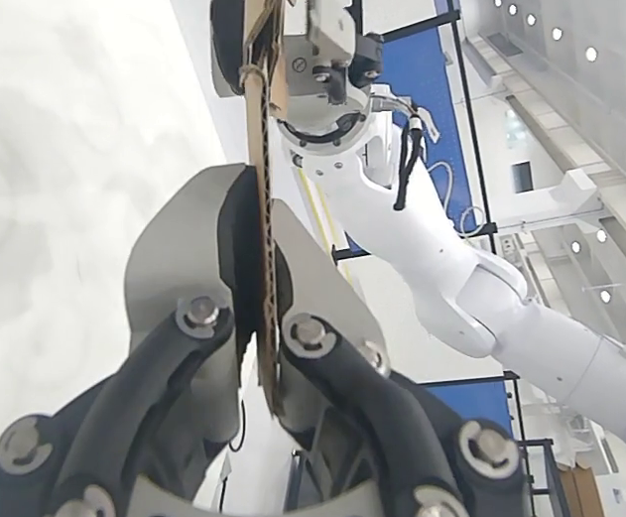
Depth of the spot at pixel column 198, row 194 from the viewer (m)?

That's 0.114 m.

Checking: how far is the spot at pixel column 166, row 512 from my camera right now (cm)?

That's 6.3 cm.

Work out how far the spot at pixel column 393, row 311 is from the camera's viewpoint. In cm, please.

Estimated at 393.3 cm.

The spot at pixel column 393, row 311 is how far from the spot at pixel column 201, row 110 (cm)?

Somewhere around 348.1 cm.

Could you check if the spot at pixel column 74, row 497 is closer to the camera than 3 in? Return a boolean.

true

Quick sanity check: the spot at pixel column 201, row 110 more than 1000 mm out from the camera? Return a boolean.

false

